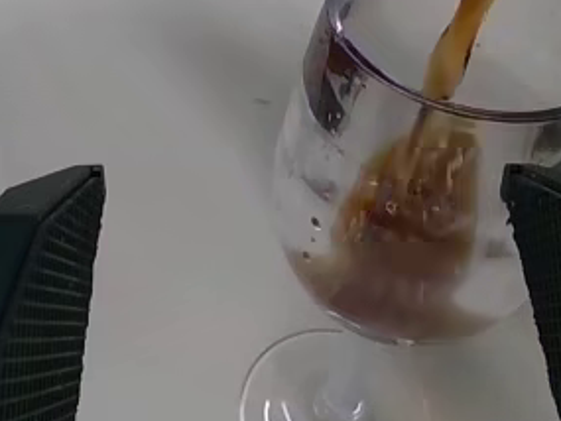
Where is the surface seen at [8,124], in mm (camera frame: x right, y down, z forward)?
(-128, -40, 353)

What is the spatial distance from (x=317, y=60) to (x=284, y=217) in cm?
5.1

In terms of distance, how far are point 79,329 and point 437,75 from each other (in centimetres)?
12.6

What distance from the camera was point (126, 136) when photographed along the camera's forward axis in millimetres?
356

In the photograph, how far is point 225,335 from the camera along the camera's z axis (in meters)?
0.30

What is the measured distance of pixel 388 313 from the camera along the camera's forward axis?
0.20 metres

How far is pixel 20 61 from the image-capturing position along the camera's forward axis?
0.38m

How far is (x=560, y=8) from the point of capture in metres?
0.18

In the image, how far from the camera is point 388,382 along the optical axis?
29.3cm

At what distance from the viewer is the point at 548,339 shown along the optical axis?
0.10 metres

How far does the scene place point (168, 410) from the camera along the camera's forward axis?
0.904 ft

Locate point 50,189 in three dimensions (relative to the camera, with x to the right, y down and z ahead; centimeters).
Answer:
(-2.6, -0.2, 8.7)

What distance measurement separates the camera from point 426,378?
294 millimetres

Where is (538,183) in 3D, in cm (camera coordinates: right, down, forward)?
(3.2, -0.3, 9.8)
